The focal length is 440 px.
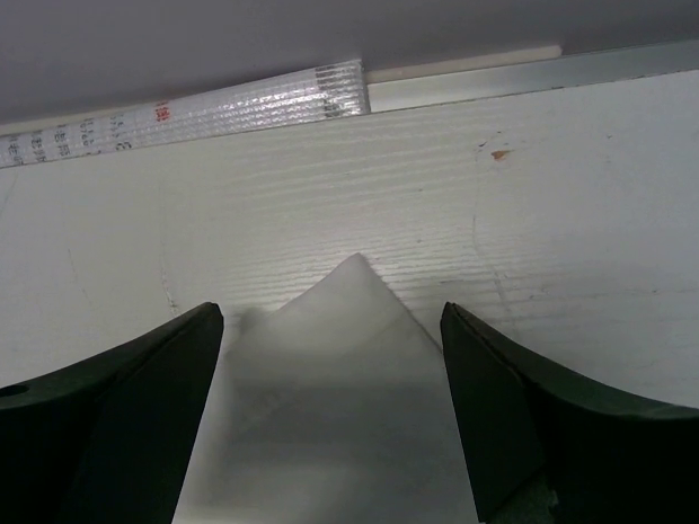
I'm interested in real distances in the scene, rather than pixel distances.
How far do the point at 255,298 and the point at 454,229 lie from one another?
0.076 meters

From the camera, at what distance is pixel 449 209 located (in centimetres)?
15.5

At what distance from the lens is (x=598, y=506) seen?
0.061 meters

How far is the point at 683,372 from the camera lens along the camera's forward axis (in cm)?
13.6

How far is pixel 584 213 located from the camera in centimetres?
14.7

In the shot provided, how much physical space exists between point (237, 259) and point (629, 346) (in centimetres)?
13.7

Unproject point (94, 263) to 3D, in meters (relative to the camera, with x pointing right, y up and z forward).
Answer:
(-0.103, 0.000, 0.177)

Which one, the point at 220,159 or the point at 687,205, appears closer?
the point at 687,205

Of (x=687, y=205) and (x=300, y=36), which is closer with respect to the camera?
(x=687, y=205)

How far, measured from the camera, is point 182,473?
0.375ft

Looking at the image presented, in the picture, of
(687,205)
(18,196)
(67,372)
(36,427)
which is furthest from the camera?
(18,196)

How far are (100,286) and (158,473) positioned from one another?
101 mm

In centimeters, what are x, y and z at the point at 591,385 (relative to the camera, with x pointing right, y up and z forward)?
(4.5, -2.3, 8.2)

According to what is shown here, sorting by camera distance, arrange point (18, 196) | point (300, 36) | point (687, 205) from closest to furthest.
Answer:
point (687, 205) < point (300, 36) < point (18, 196)

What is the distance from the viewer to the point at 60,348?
0.175 m

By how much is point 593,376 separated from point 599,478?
0.094 meters

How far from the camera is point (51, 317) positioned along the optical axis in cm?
17.7

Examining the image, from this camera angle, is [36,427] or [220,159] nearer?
[36,427]

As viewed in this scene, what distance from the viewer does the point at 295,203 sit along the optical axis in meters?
0.165

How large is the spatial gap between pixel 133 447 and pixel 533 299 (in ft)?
0.403

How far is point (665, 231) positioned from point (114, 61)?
0.679 ft

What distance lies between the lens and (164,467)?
10.3cm

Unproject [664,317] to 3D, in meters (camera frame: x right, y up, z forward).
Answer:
(0.100, -0.018, 0.139)
